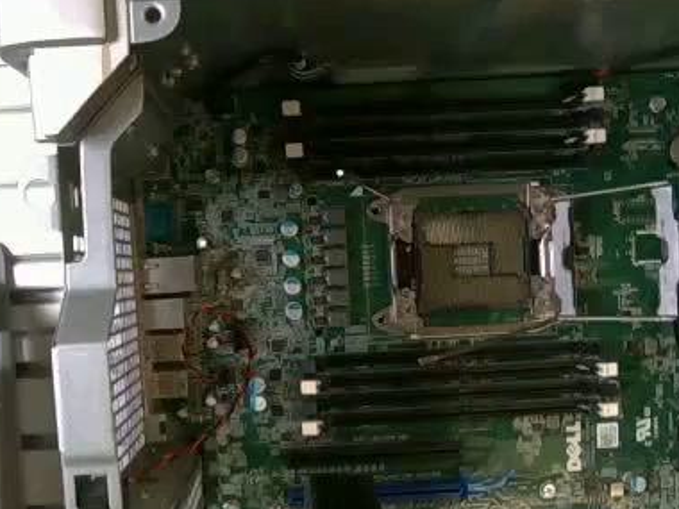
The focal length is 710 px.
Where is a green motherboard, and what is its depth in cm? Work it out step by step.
Position in the image: (606, 472)
Edges: (157, 349), (674, 343)
Apparent span = sqrt((674 - 157)^2 + (349 - 343)^2) = 517 px
Actual span ≈ 26.5 cm
Depth = focal length * actual span / apparent span = 710 * 26.5 / 517 = 36.4 cm
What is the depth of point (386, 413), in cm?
36.1
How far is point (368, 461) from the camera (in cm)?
36.6
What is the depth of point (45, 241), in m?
0.38
